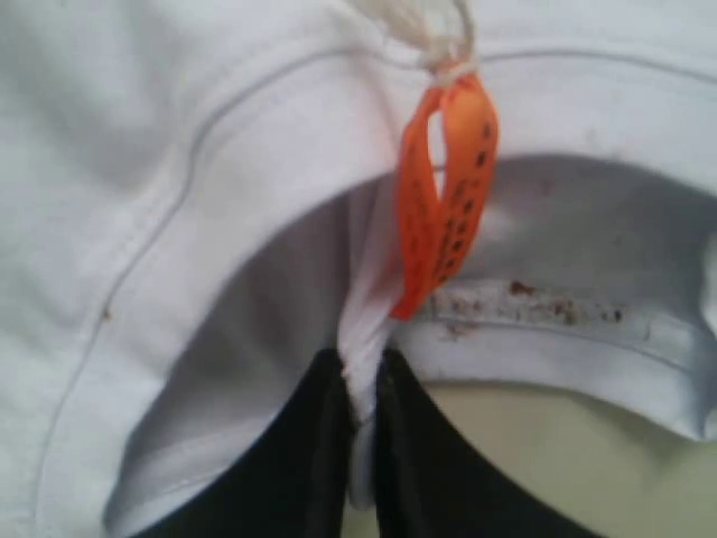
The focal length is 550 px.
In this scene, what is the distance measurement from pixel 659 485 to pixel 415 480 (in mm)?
117

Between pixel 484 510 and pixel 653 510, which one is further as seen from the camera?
pixel 653 510

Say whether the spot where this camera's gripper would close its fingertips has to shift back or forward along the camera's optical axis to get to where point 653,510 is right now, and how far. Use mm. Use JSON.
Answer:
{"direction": "forward", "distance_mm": 36}

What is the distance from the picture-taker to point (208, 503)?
0.211ft

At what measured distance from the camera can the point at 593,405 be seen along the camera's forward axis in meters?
0.140

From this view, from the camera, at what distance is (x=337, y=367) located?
0.106m

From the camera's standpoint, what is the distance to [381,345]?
11.3cm

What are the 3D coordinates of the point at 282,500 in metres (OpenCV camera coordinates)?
(-0.009, 0.030, 0.065)

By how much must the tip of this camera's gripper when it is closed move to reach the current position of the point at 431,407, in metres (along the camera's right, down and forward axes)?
(0.011, -0.005, -0.028)

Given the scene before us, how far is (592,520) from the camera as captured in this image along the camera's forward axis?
15.3 centimetres

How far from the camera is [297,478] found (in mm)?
71

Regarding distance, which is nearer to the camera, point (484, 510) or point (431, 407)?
point (484, 510)

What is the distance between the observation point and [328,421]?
0.283 ft

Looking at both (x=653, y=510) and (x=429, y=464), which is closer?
(x=429, y=464)

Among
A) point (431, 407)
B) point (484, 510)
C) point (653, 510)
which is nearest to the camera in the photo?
point (484, 510)

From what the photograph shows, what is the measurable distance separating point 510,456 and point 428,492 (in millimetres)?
85

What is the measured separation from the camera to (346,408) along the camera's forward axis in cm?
10.5

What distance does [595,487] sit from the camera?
0.150 m

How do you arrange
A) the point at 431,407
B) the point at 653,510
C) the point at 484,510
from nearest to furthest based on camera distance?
the point at 484,510 < the point at 431,407 < the point at 653,510

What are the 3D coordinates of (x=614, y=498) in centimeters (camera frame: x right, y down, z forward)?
(7.0, 6.9, 15.2)

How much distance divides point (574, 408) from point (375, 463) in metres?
0.062

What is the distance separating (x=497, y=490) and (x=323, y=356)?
0.049 metres

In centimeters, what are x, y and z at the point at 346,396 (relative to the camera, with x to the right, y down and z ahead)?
(-0.2, 2.9, 10.6)

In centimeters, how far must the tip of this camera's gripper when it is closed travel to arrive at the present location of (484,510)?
5.8

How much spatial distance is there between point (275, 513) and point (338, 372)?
1.68 inches
